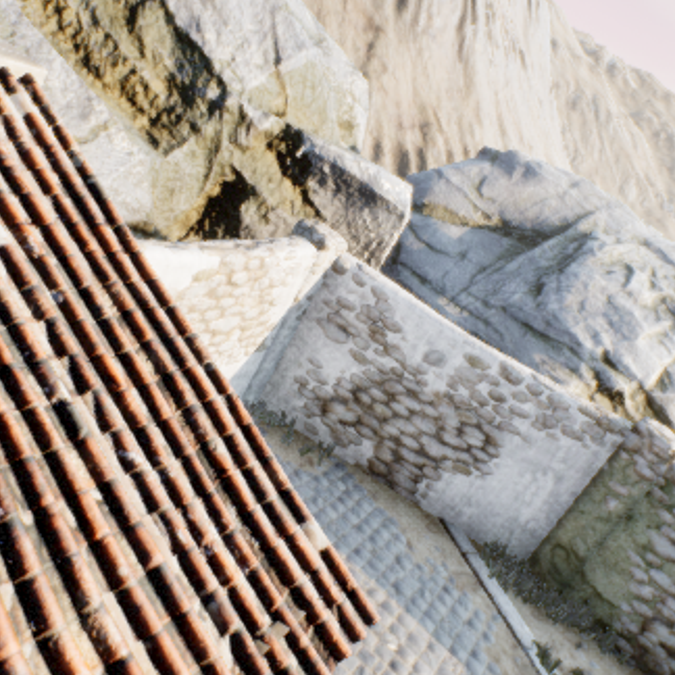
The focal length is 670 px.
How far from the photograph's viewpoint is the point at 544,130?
49712mm

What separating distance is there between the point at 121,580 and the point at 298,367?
8411 mm

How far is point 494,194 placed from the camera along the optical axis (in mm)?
15404

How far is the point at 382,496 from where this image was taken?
10987 mm

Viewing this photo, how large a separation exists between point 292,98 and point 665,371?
8304 millimetres

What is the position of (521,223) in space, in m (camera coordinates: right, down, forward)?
(4.17, -2.57, 15.05)

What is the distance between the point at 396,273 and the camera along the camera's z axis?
41.3ft

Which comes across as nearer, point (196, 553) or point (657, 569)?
point (196, 553)

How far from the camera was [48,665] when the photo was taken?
7.87 feet

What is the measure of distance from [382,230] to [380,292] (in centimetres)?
190

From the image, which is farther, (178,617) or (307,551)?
(307,551)

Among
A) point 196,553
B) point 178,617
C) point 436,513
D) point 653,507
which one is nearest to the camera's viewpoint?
point 178,617

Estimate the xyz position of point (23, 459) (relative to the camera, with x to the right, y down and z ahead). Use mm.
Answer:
(-1299, 504, 2768)

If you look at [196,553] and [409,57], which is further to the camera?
[409,57]

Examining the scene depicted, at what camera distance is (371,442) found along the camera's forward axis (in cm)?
1120

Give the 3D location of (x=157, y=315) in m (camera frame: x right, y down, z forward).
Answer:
(-1.07, -0.13, 3.97)

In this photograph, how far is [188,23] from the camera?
1048 cm

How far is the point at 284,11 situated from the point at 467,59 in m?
26.6

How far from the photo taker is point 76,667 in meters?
2.41

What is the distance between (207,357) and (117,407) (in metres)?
0.78

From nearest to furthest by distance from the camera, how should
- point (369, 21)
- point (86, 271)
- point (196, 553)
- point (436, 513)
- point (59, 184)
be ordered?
point (196, 553) → point (86, 271) → point (59, 184) → point (436, 513) → point (369, 21)

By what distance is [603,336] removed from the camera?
38.7ft

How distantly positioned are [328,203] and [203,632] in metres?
9.32
